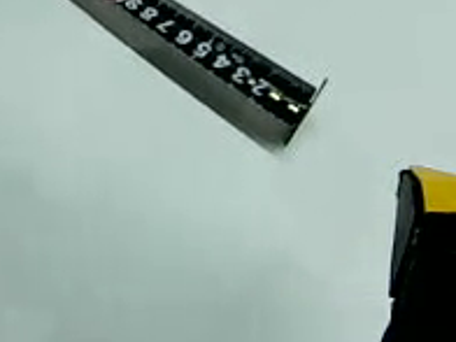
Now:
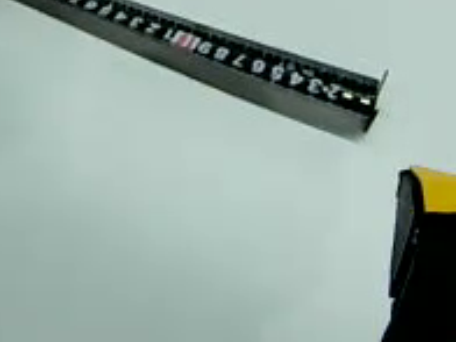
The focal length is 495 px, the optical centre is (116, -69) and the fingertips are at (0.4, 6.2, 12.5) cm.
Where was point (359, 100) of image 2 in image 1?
[287, 105]
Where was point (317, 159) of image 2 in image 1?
[227, 158]
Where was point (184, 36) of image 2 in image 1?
out of view
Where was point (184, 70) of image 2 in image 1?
[106, 24]
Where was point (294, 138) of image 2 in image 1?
[206, 128]
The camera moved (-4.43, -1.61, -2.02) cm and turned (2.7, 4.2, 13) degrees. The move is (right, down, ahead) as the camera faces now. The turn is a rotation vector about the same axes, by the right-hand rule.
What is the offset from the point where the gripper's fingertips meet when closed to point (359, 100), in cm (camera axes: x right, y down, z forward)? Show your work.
Match in image 1: (287, 105)
Lens distortion: too large to triangulate
Estimated depth ≈ 20.2 cm
Right of the camera ≈ 11.4 cm
Down from the camera ≈ 7.9 cm
Offset = (right, down, depth) - fingertips = (11.4, 7.9, 20.2) - (0.4, 6.2, 12.5) = (11.0, 1.7, 7.7) cm
Between the fingers? no
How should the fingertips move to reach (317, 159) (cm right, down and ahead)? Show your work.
Match in image 1: (227, 158)
Lens distortion: too large to triangulate
Estimated depth ≈ 19.6 cm
Right of the camera ≈ 9.2 cm
Down from the camera ≈ 10.4 cm
Offset = (right, down, depth) - fingertips = (9.2, 10.4, 19.6) - (0.4, 6.2, 12.5) = (8.8, 4.2, 7.1) cm
Between the fingers? no
